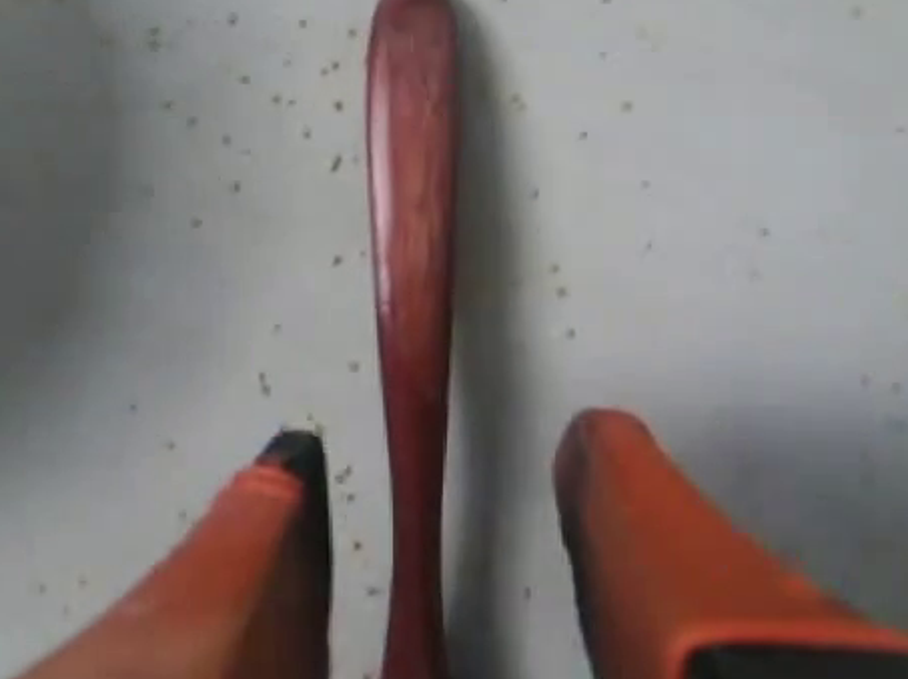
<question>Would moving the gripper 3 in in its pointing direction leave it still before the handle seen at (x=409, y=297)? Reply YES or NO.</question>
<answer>NO</answer>
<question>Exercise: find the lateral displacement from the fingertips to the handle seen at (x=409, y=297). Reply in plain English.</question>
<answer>0.2 in to the left to line up with the handle seen at (x=409, y=297).</answer>
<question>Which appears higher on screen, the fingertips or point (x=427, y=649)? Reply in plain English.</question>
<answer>The fingertips are higher in the photo.</answer>
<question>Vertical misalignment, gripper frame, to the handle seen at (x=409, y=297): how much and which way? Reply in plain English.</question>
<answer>Roughly 0.5 in up.</answer>
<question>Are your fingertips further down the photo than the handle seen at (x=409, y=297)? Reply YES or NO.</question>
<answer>YES.</answer>
